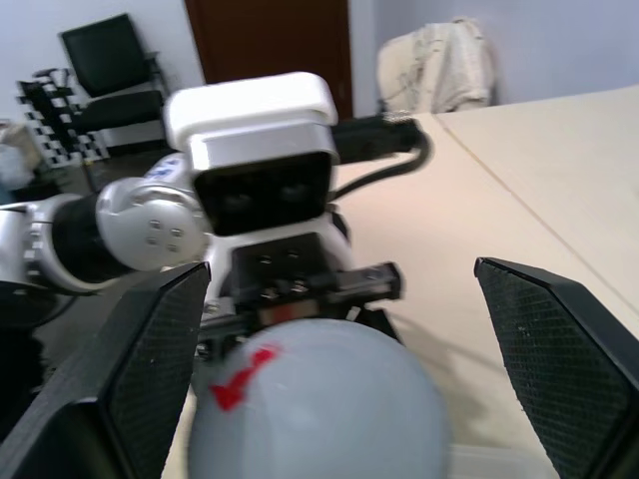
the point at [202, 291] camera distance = 9.2cm.
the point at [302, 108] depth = 11.7cm.
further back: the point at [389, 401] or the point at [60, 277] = The point at [60, 277].
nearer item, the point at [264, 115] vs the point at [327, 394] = The point at [327, 394].
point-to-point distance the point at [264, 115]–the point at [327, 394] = 7.6cm.
